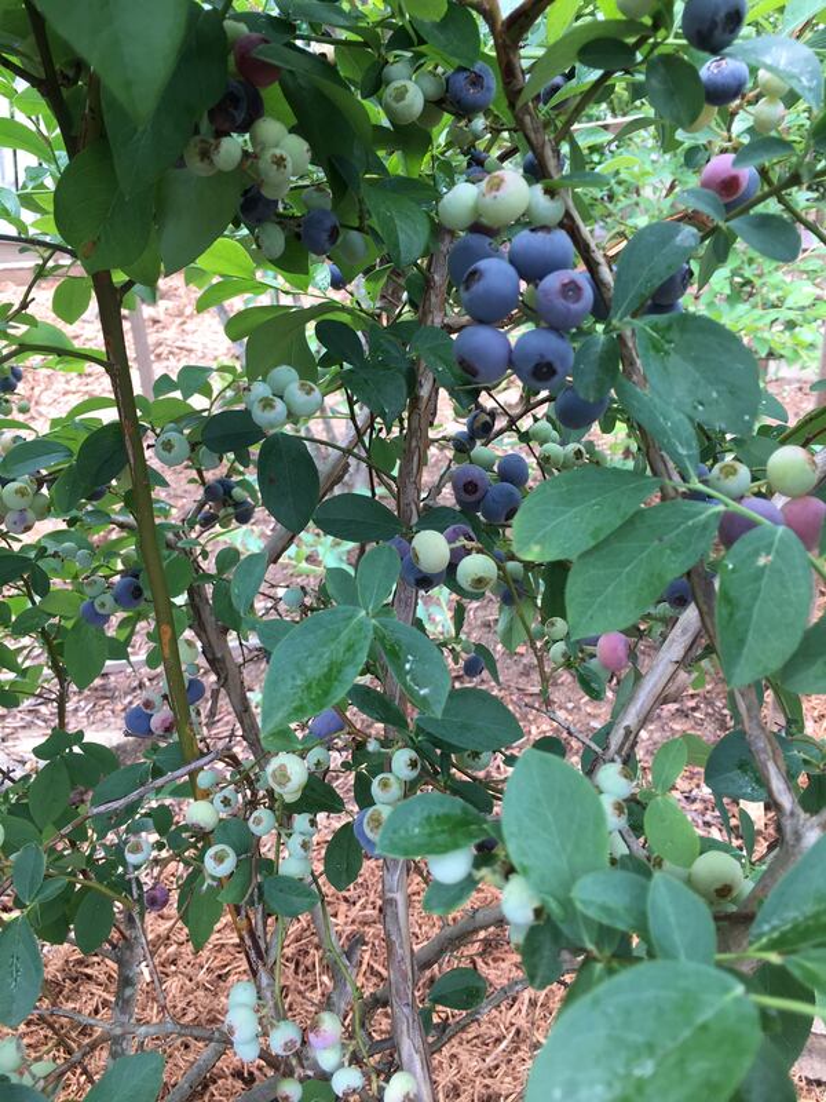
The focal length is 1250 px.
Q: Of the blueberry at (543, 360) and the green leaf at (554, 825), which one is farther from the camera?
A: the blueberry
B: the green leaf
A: A
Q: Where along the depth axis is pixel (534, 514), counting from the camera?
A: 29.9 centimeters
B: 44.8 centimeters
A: A
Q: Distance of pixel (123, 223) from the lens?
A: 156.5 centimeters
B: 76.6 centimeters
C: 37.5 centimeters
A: C
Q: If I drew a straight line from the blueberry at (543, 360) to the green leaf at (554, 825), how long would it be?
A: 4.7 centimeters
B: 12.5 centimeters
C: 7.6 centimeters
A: B
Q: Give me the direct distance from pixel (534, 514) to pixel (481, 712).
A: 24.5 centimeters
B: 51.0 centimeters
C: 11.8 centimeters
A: C
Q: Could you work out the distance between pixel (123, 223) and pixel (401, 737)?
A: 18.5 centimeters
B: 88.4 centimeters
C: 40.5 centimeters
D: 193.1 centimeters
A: A
